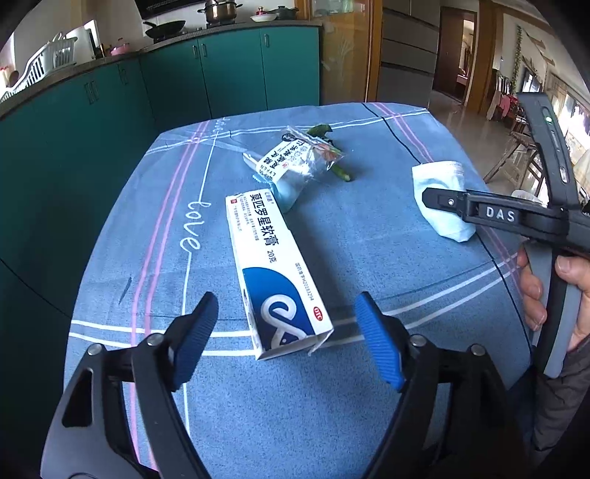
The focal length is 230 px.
### teleop here, will the blue logo located at column 281, row 318 fit between the pads at 50 mm open?
yes

### Measure the blue logo located at column 281, row 318 to the blue cloth located at column 291, row 416, straight line. Answer in mm. Just the number.
65

### Depth to the blue logo located at column 281, row 318, please. Answer in mm. Just the number.
114

